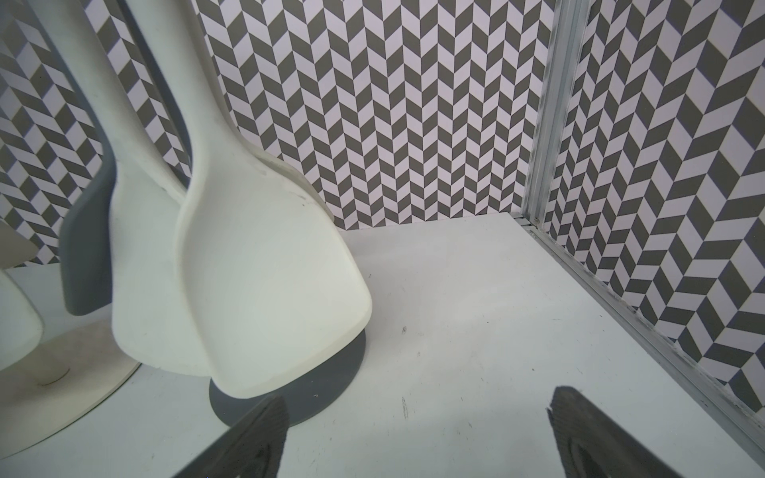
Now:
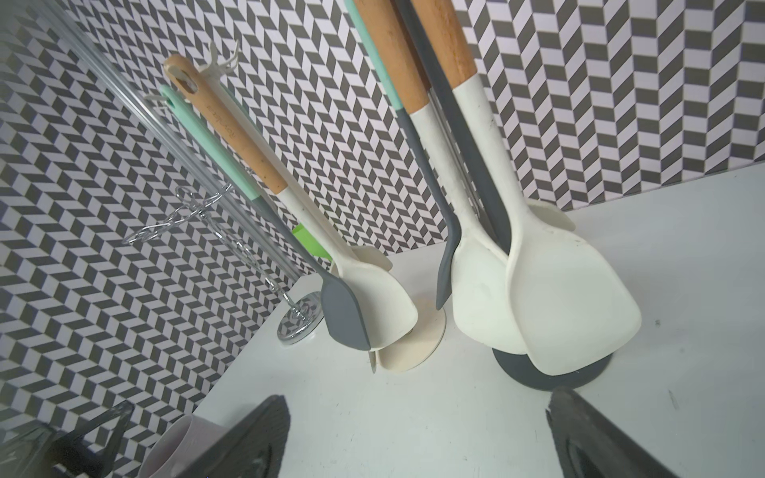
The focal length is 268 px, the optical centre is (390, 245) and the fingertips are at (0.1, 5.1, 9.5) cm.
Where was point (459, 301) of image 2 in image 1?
[125, 296]
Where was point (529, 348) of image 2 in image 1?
[213, 358]
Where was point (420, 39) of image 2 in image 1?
out of view
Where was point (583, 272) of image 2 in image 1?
[304, 236]
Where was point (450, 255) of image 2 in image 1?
[103, 204]
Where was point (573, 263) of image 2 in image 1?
[291, 222]
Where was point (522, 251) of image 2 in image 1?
[210, 187]
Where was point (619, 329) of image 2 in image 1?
[345, 322]
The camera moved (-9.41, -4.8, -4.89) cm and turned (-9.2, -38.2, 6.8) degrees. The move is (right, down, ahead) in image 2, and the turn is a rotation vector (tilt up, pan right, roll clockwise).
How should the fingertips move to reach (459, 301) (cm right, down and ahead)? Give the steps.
In image 1: (125, 296)
Lens distortion: small
Without the rotation = (125, 296) rotated by (9.2, 38.2, -6.8) degrees = (364, 256)
Parallax in x = 364 - 459 = -95 px
Pixels from centre = 364 - 390 = -26 px
Depth = (focal length * move right - pixels from centre * move ahead) / parallax = (268 * (-9.41) - (-26) * (-4.89)) / (-95) = (-2521.88 - 127.14) / (-95) = -2649.02 / (-95) = 27.9 cm
Right of the camera ≈ 7.2 cm
Down from the camera ≈ 5.4 cm
Offset = (right, down, depth) - fingertips = (7.2, 5.4, 27.9) - (0.1, 5.1, 9.5) = (7.1, 0.3, 18.4) cm
Between the fingers? no
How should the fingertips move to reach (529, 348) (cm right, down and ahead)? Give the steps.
In image 1: (213, 358)
Lens distortion: small
Without the rotation = (213, 358) rotated by (9.2, 38.2, -6.8) degrees = (424, 303)
Parallax in x = 424 - 529 = -105 px
Pixels from centre = 424 - 390 = 34 px
Depth = (focal length * move right - pixels from centre * move ahead) / parallax = (268 * (-9.41) - 34 * (-4.89)) / (-105) = (-2521.88 - (-166.26)) / (-105) = -2355.62 / (-105) = 22.4 cm
Right of the camera ≈ 11.5 cm
Down from the camera ≈ 8.0 cm
Offset = (right, down, depth) - fingertips = (11.5, 8.0, 22.4) - (0.1, 5.1, 9.5) = (11.4, 2.9, 12.9) cm
Between the fingers? no
